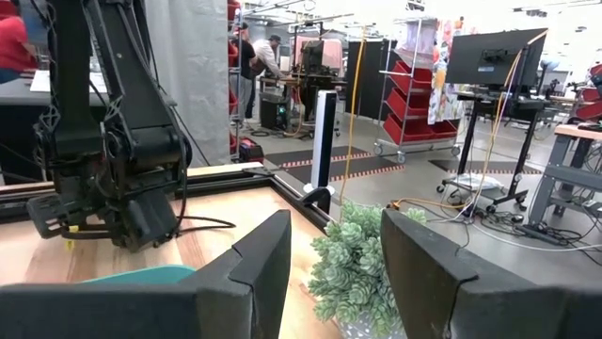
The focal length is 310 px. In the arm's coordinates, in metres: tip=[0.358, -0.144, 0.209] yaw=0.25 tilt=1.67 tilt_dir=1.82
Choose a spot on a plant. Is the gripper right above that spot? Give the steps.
Plant: at (350, 283)
Where the gripper would land: below the image
Gap right in the image ≈ 0.037 m
Gap up in the image ≈ 0.131 m
Image right, in the arm's axes = (cos(yaw), sin(yaw)) = (cos(0.25), sin(0.25)) = (0.969, 0.247)
Image up, in the arm's axes = (-sin(yaw), cos(yaw)) = (-0.247, 0.969)
Move = gap right × image right + gap up × image up = 0.037 × (0.969, 0.247) + 0.131 × (-0.247, 0.969) = (0.003, 0.136) m
Goal = tip + move = (0.358, -0.144) + (0.003, 0.136) = (0.361, -0.008) m
Distance to move = √(0.003² + 0.136²) = 0.136 m
Lined up (within 0.02 m)? 0.136 ≥ 0.02, so no
